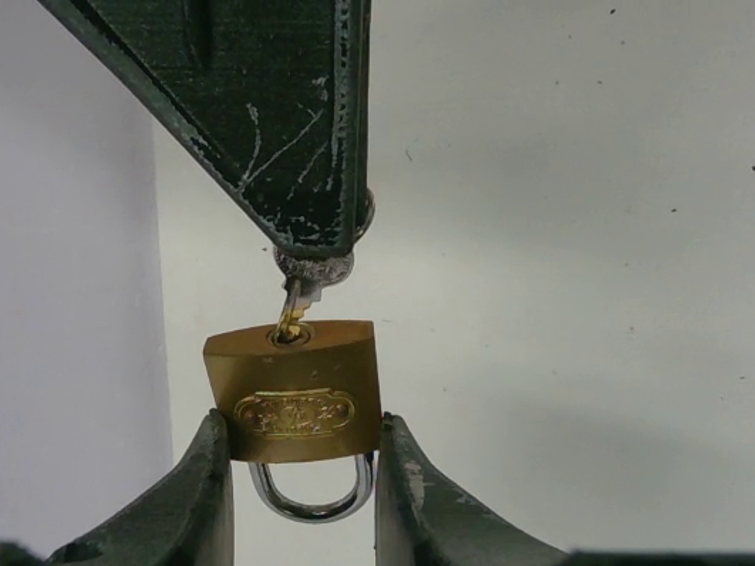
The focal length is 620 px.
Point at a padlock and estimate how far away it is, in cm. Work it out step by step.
Location: (295, 387)
Endpoints: (215, 400), (378, 385)
Span in the image = sqrt((378 - 215)**2 + (400 - 385)**2) = 164 px
True span ~ 3.5 cm
Depth = focal length * true span / span in the image = 620 * 3.5 / 164 = 13.2 cm
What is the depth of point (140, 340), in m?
0.775
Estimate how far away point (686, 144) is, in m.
0.300
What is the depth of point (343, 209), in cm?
10.0
